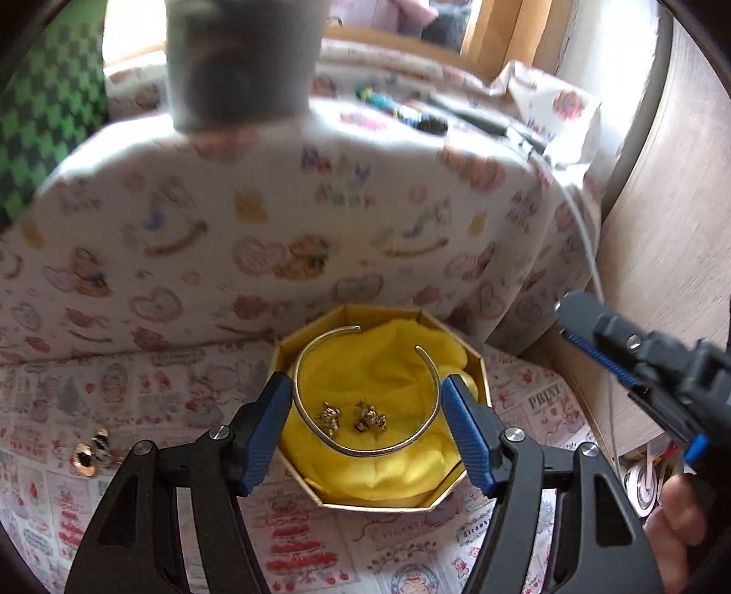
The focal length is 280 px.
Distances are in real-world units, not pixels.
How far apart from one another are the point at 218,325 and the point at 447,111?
208 millimetres

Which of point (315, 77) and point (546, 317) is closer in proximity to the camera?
point (315, 77)

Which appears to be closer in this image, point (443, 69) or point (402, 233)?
point (402, 233)

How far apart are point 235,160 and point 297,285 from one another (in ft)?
0.285

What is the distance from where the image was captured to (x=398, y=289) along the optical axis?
0.196m

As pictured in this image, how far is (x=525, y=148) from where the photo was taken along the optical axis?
0.457ft

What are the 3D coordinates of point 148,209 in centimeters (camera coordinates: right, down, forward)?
(-9.6, -4.3, 9.2)

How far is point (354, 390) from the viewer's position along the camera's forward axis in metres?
0.161

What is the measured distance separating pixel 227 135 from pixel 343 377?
0.140 m

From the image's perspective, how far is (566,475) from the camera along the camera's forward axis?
0.173 ft

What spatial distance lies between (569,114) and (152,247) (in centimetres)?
31.9

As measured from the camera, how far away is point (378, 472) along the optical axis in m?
0.120

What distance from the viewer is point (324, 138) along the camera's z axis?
0.100 meters

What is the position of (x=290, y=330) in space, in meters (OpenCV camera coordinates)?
(-0.053, 0.018, 0.196)

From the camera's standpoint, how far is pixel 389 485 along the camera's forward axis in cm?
11.3

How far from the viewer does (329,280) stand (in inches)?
6.69

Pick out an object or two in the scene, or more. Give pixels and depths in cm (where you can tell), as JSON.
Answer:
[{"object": "bangle", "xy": [365, 449]}, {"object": "cushion", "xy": [273, 219], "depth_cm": 12.0}, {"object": "cloth", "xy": [381, 358], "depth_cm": 17.1}, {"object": "earrings", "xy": [370, 417], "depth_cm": 14.4}, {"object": "box", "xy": [475, 365], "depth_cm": 15.1}]

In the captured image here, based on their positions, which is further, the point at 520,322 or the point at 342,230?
the point at 520,322
